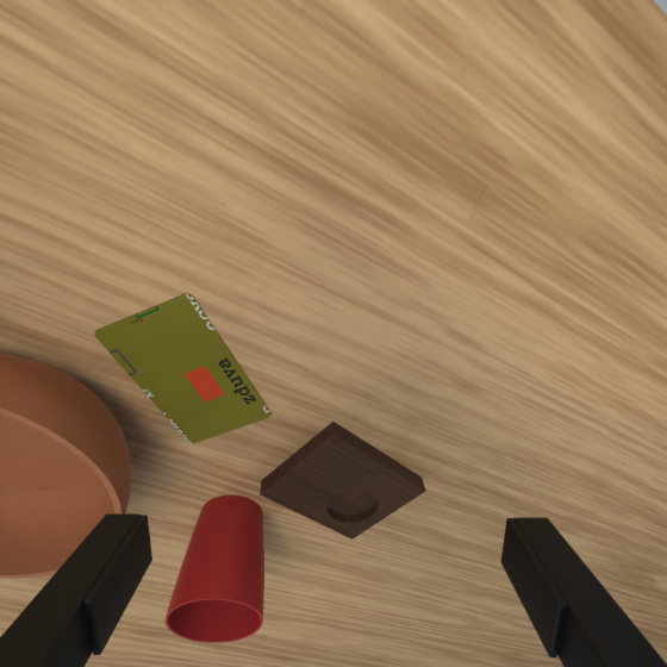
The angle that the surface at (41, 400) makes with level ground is 83°.
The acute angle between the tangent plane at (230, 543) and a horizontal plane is 85°.
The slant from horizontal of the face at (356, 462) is 0°.
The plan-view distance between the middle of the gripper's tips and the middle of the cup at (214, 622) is 16.9 centimetres.
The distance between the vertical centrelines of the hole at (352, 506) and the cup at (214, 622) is 8.3 centimetres.
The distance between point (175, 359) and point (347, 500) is 14.7 centimetres.
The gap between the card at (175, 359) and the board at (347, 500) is 3.1 centimetres.
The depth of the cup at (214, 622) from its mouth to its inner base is 6.3 centimetres.
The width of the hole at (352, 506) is 3.4 centimetres.
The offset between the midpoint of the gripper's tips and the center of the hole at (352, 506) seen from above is 14.2 centimetres.
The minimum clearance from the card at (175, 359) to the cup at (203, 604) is 5.1 centimetres.
